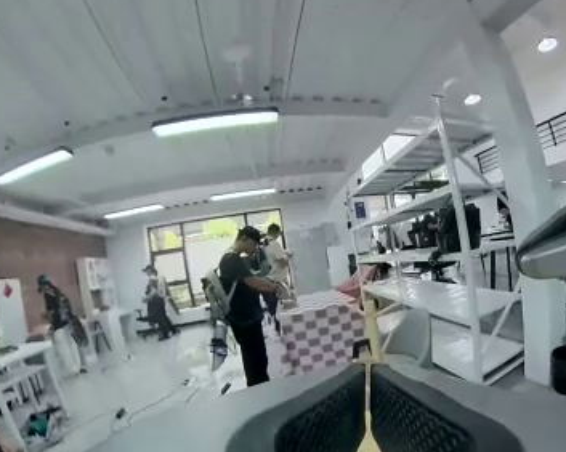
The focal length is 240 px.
From the viewpoint of this photo, the surface at column 273, row 287 is 195 cm away.
The camera is separated from the surface at column 226, row 270 by 197 cm.
The camera is separated from the surface at column 169, row 64 by 195 cm.
Comparing how far the surface at column 260, row 161 and the surface at column 525, row 302 are from the camera, the nearer is the surface at column 525, row 302.
